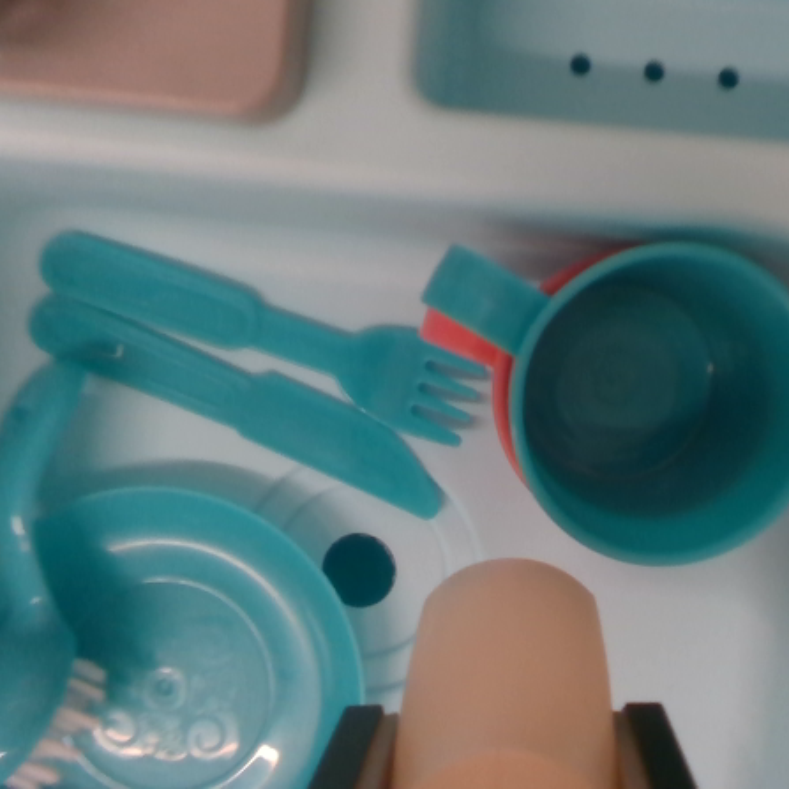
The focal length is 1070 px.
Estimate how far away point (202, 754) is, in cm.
26.0
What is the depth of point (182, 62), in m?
0.18
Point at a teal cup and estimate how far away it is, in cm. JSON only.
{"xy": [671, 392], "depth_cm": 23.5}
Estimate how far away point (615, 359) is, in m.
0.24
